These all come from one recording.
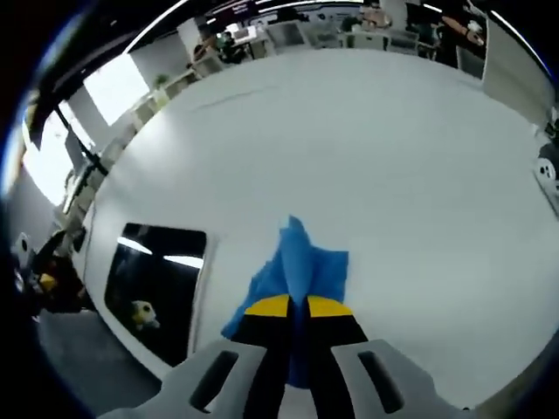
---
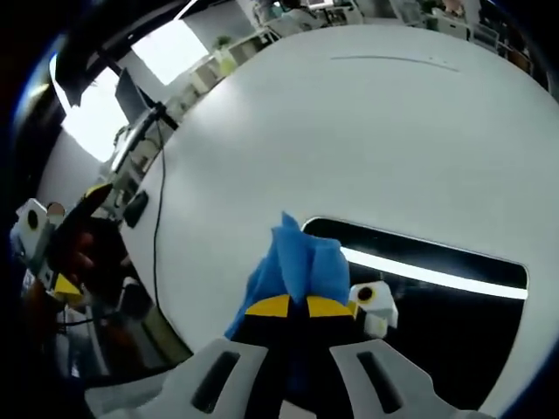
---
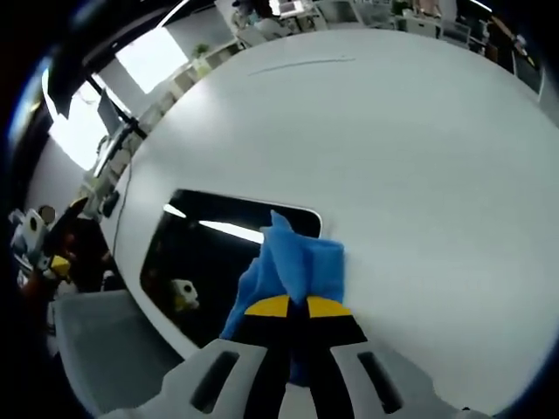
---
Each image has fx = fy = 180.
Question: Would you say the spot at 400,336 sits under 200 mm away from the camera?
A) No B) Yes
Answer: B

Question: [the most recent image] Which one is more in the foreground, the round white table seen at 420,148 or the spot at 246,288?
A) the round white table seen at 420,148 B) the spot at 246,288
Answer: B

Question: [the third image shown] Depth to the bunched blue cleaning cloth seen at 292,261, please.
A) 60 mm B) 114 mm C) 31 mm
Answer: B

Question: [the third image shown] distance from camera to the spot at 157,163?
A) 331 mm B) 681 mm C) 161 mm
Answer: A

